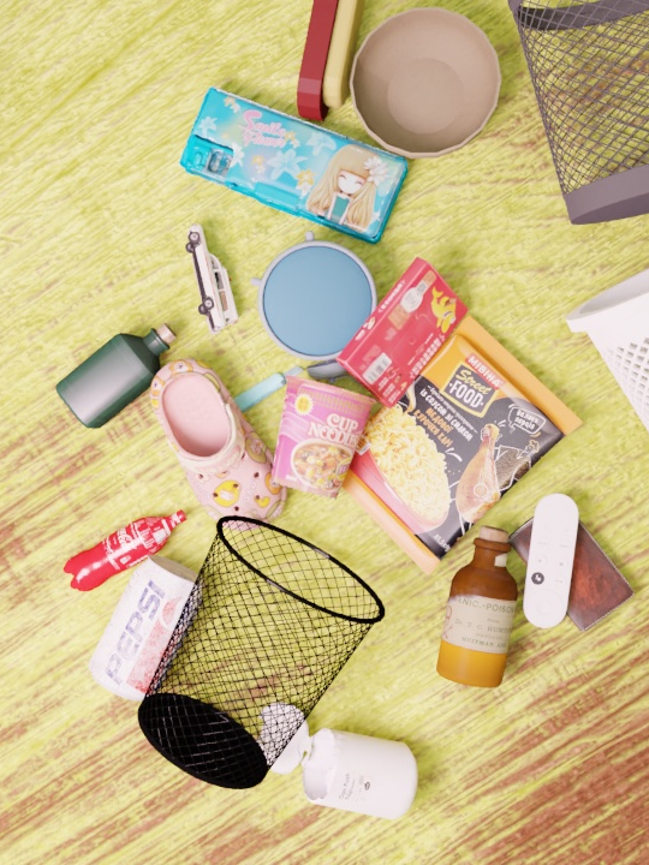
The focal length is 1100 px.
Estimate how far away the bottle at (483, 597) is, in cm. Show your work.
Edge pixels: (498, 527), (462, 684)
Real size ~ 16.3 cm
Size in pixels = sqrt((498 - 462)**2 + (684 - 527)**2) = 161 px
Depth = focal length * real size / size in pixels = 1100 * 16.3 / 161 = 111.4 cm
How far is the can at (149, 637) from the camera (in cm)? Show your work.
Edge pixels: (173, 561), (112, 693)
Real size ~ 15.2 cm
Size in pixels = sqrt((173 - 112)**2 + (693 - 561)**2) = 145 px
Depth = focal length * real size / size in pixels = 1100 * 15.2 / 145 = 115.3 cm
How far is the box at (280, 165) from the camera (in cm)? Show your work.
Edge pixels: (191, 128), (394, 202)
Real size ~ 22.6 cm
Size in pixels = sqrt((394 - 191)**2 + (202 - 128)**2) = 216 px
Depth = focal length * real size / size in pixels = 1100 * 22.6 / 216 = 115.1 cm
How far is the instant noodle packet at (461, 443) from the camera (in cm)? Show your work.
Edge pixels: (525, 368), (373, 521)
Real size ~ 22.2 cm
Size in pixels = sqrt((525 - 373)**2 + (521 - 368)**2) = 216 px
Depth = focal length * real size / size in pixels = 1100 * 22.2 / 216 = 113.1 cm
